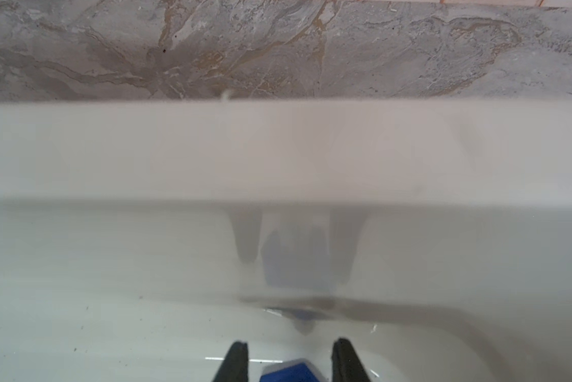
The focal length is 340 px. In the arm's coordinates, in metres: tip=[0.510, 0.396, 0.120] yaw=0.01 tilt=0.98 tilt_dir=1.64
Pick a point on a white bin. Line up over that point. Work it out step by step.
White bin: at (32, 372)
Where the gripper would land: (303, 361)
Offset right in the image ≈ -0.145 m
Offset up in the image ≈ -0.003 m
Image right, in the arm's axes = (cos(yaw), sin(yaw)) = (cos(0.01), sin(0.01)) = (1.000, 0.010)
Image up, in the arm's axes = (-sin(yaw), cos(yaw)) = (-0.010, 1.000)
Move = offset right × image right + offset up × image up = -0.145 × (1.000, 0.010) + (-0.003) × (-0.010, 1.000) = (-0.145, -0.004) m
New position = tip + move = (0.510, 0.396) + (-0.145, -0.004) = (0.365, 0.392) m
Distance to move = √((-0.145)² + (-0.004)²) = 0.145 m
Lined up already (within 0.02 m)? 0.145 ≥ 0.02, so no
